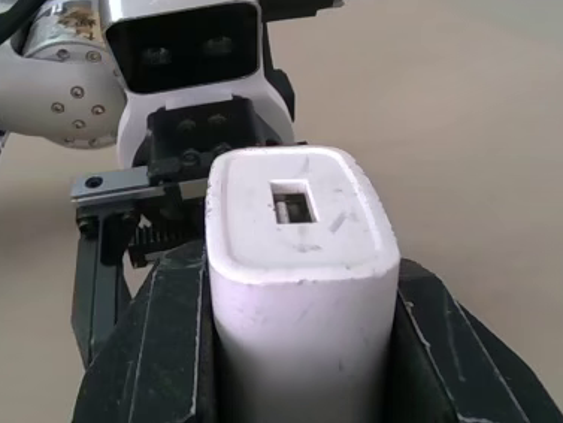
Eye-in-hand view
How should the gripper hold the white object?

firmly by its sides

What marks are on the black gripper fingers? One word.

scratches

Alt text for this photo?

A robot gripper holds a white plastic object with a small port in its end.

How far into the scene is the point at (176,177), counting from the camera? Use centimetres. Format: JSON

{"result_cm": 16.1}

